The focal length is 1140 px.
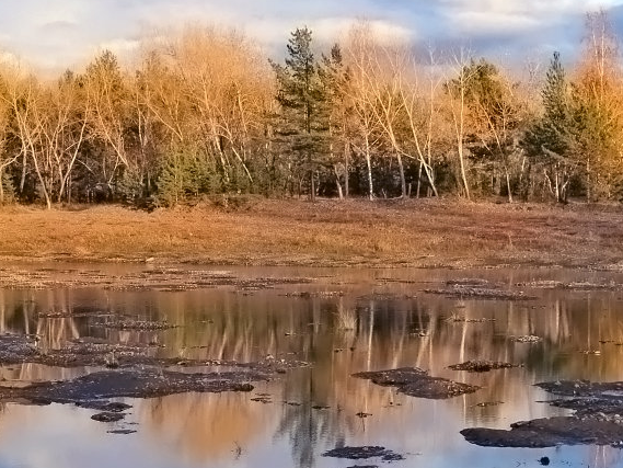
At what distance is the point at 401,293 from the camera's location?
146 ft

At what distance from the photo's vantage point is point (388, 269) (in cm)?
5619

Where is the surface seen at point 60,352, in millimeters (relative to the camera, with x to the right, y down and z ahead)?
(-6335, 2987, 28370)

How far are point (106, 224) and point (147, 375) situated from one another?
4530cm

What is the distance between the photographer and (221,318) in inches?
1414

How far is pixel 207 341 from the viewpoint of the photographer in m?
31.0

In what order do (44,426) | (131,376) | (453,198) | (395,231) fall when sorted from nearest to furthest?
1. (44,426)
2. (131,376)
3. (395,231)
4. (453,198)

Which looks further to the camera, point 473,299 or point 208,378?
point 473,299

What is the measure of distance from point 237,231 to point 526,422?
46319mm

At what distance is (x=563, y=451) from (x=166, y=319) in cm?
1877

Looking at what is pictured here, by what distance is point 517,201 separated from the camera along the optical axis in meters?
80.9

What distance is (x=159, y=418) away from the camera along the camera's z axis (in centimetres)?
2110

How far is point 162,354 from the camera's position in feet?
93.2

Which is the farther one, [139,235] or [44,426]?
[139,235]

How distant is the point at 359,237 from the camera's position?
64.2m

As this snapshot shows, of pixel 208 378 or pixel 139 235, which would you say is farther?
pixel 139 235

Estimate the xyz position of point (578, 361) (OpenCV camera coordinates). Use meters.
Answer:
(6.57, 3.14, 28.48)

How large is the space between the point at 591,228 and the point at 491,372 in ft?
135

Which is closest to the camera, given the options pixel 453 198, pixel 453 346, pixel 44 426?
pixel 44 426

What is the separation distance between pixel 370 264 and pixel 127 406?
122ft

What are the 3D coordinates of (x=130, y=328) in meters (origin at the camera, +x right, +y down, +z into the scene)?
(-5.32, 2.77, 33.21)

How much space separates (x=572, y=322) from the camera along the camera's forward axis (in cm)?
3621

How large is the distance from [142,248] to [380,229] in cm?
1369
